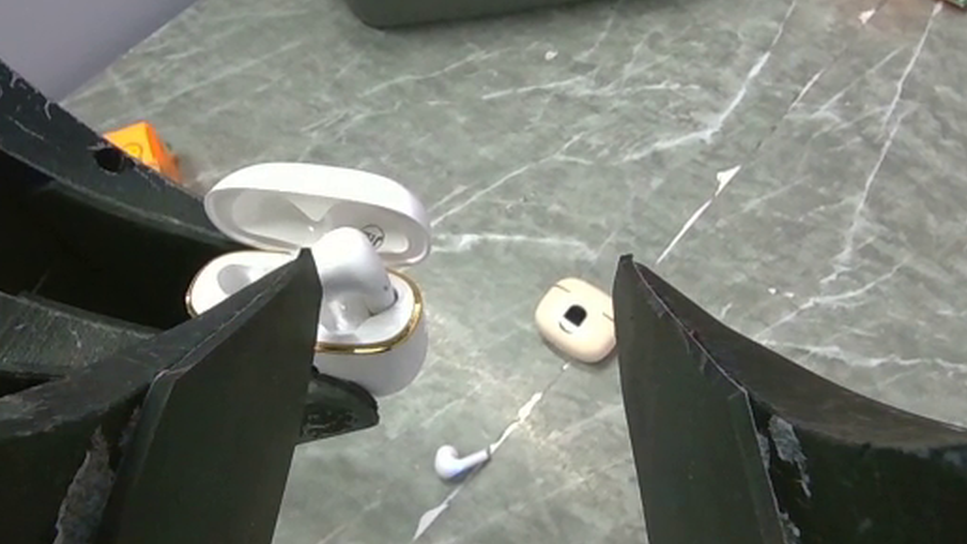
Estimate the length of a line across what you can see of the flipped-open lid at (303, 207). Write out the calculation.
True size: about 5.3 cm
Edges: (205, 195), (429, 224)
Size in pixels = sqrt((429 - 205)^2 + (224 - 195)^2) = 226 px
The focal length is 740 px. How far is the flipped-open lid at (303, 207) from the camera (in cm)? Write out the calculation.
Depth = focal length * true size / size in pixels = 740 * 5.3 / 226 = 17.4 cm
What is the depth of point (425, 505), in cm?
43.0
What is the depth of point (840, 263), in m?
0.48
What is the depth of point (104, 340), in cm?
15.7
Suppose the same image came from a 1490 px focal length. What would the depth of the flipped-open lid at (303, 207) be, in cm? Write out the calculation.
Depth = focal length * true size / size in pixels = 1490 * 5.3 / 226 = 34.9 cm
